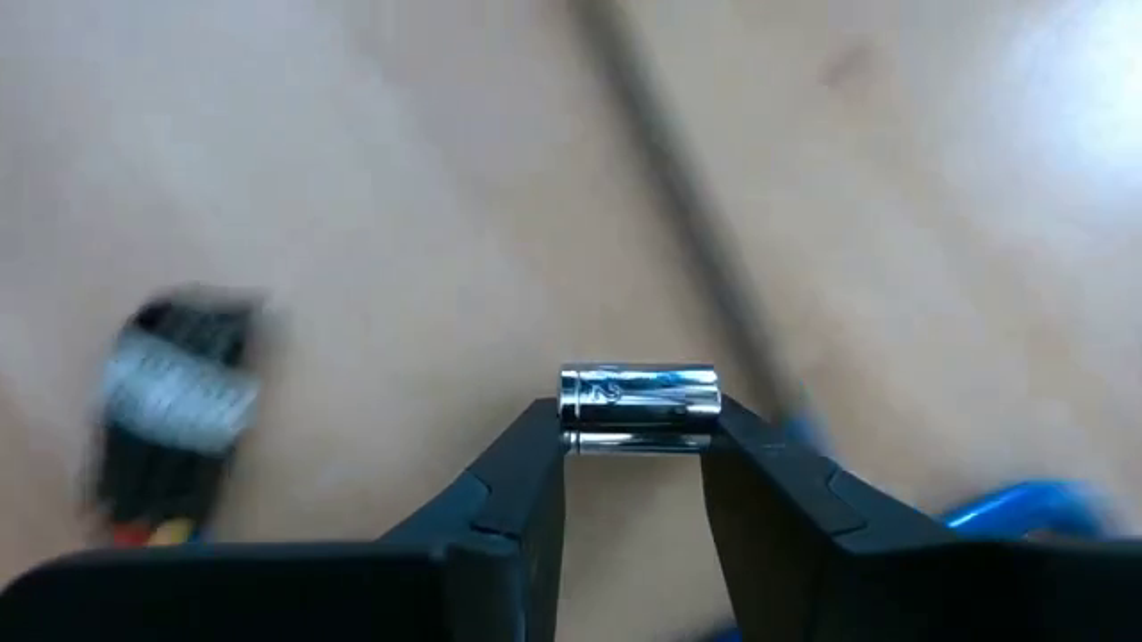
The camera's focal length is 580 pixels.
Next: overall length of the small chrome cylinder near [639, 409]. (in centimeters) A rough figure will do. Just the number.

3

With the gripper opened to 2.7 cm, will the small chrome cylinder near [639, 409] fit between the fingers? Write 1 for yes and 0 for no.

1

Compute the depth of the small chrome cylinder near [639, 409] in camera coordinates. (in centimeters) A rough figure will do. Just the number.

10

